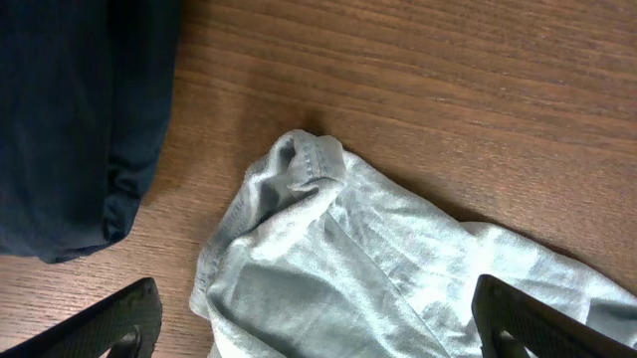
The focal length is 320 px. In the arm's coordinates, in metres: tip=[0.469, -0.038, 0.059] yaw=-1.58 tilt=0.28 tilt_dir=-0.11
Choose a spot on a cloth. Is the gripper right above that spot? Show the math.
Cloth: pixel (341, 268)
Where the gripper would land: (315, 228)
Error right in the image ~ 0.014 m
Error up in the image ~ -0.022 m
Image right, in the arm's axes = (cos(yaw), sin(yaw)) = (cos(-1.58), sin(-1.58)) = (-0.009, -1.000)
Image up, in the arm's axes = (-sin(yaw), cos(yaw)) = (1.000, -0.009)
Move = error right * image right + error up * image up = 0.014 * (-0.009, -1.000) + (-0.022) * (1.000, -0.009) = (-0.022, -0.014) m
New position = tip + move = (0.469, -0.038) + (-0.022, -0.014) = (0.447, -0.052) m
Length of the move = sqrt((-0.022)**2 + (-0.014)**2) = 0.026 m
Lined up (within 0.02 m)? 0.026 >= 0.02, so no
